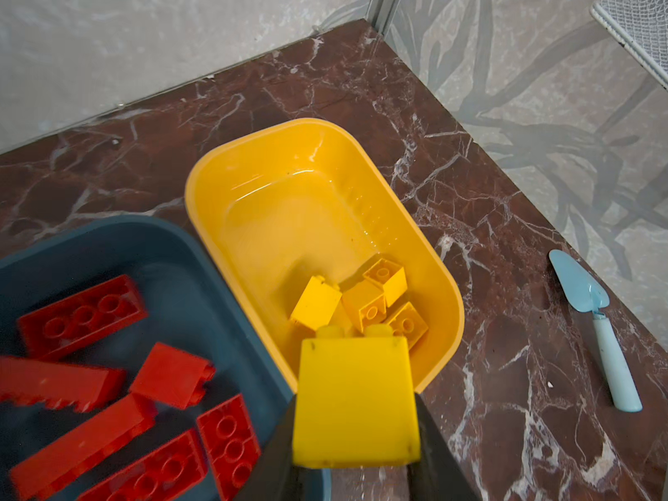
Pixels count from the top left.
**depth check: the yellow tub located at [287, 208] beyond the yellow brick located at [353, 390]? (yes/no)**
Yes

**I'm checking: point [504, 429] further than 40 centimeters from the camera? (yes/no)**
No

